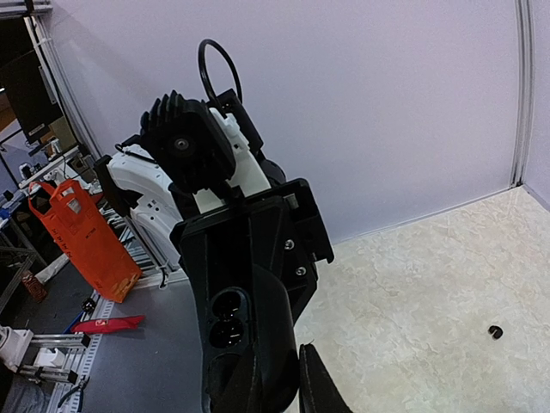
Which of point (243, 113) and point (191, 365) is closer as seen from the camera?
point (243, 113)

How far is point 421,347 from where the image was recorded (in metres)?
0.405

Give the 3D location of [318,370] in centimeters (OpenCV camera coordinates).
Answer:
(1.2, 4.7, 7.4)

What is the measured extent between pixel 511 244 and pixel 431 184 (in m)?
0.248

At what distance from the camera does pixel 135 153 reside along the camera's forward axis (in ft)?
1.315

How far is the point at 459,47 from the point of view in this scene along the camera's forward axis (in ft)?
1.551

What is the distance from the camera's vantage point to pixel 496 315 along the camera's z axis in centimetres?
38.8

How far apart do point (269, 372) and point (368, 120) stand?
56.9cm

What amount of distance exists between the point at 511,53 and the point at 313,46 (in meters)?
0.487

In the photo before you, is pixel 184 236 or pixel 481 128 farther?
pixel 481 128

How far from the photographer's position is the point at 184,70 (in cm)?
49.6

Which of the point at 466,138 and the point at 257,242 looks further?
the point at 466,138

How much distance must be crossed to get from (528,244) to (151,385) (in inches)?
33.02

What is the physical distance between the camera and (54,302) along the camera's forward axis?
83.79 inches

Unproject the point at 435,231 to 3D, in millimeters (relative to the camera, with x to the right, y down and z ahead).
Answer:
(360, 60, 597)

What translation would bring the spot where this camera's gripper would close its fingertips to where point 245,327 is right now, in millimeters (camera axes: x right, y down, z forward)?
(-14, -4, 18)

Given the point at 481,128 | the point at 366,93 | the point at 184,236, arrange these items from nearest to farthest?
the point at 184,236
the point at 366,93
the point at 481,128

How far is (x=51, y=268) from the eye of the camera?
8.400 feet

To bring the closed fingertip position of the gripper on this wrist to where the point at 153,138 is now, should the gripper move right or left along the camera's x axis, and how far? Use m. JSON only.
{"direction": "left", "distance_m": 0.061}

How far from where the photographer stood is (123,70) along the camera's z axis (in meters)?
0.481

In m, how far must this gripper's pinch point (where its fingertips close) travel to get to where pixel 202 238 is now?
0.091

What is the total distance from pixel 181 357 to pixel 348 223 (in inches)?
19.36

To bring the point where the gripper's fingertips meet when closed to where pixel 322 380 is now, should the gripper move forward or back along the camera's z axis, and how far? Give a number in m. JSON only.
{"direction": "back", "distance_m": 0.025}

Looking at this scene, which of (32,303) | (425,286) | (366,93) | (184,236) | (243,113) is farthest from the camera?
(32,303)

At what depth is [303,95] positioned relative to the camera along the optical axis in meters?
0.535

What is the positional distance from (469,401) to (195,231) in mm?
450

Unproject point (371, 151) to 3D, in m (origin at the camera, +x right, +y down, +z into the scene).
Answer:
(0.206, -0.117, 0.604)
